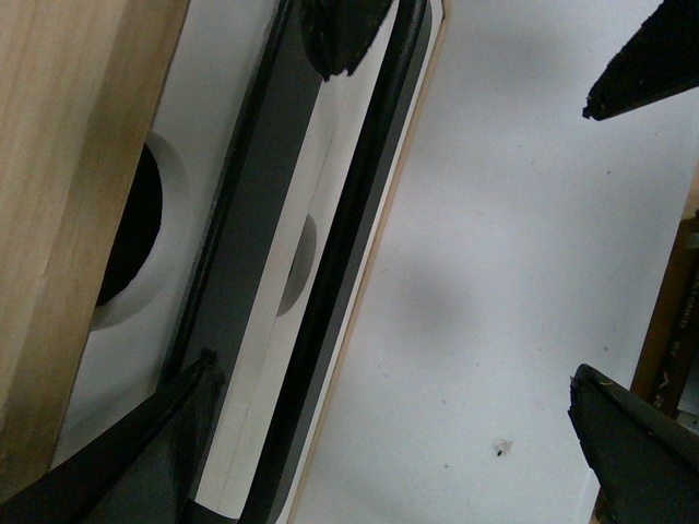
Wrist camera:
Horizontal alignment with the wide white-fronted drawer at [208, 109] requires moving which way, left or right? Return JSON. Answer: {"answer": "left"}
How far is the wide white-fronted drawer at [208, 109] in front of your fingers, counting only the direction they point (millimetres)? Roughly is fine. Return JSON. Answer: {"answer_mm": 19}
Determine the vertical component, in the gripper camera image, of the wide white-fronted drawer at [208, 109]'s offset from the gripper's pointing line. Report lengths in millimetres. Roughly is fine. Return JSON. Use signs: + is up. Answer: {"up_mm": 52}
